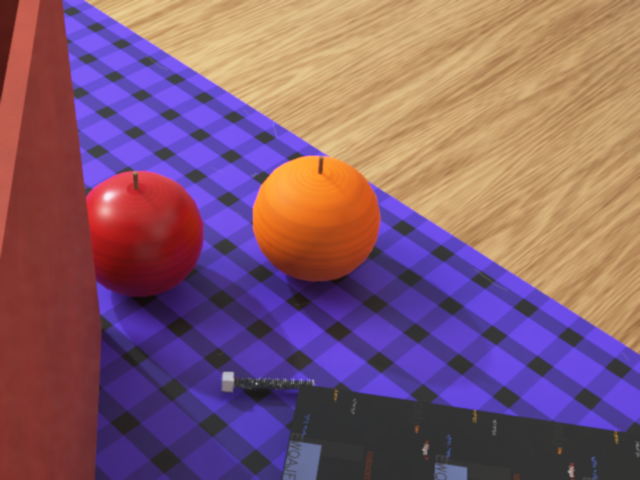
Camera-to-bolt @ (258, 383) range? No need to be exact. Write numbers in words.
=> Forty-nine centimetres
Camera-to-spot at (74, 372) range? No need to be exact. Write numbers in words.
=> Thirty-nine centimetres
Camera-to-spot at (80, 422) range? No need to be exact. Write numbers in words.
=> Forty centimetres
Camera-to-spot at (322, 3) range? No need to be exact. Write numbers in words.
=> Two hundred thirty-one centimetres
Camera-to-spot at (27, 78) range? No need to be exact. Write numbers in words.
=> Thirty centimetres
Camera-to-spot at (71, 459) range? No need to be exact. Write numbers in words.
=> Thirty-seven centimetres
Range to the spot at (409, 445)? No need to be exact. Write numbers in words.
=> Forty-six centimetres
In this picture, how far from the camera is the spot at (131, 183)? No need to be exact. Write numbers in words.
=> Fifty-one centimetres
